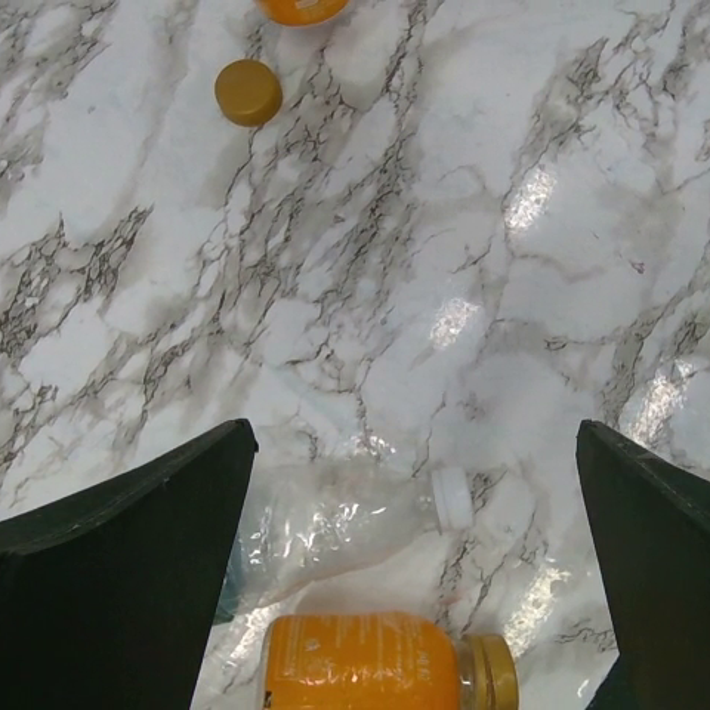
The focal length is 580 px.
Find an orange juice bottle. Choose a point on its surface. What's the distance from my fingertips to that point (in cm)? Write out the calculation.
Where the fingertips would meet: pixel (412, 435), depth ≈ 14.9 cm
Orange juice bottle: pixel (369, 661), depth ≈ 26.1 cm
Forward = object depth - fingertip depth = 26.1 - 14.9 = 11.2 cm
Right of the fingertips ≈ -2.5 cm
Down from the fingertips ≈ 11.7 cm
Straight-line distance = sqrt(forward^2 + right^2 + down^2) = sqrt(11.2^2 + (-2.5)^2 + 11.7^2) = 16.4 cm
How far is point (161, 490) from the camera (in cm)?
10.2
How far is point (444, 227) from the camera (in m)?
0.35
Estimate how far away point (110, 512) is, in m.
0.09
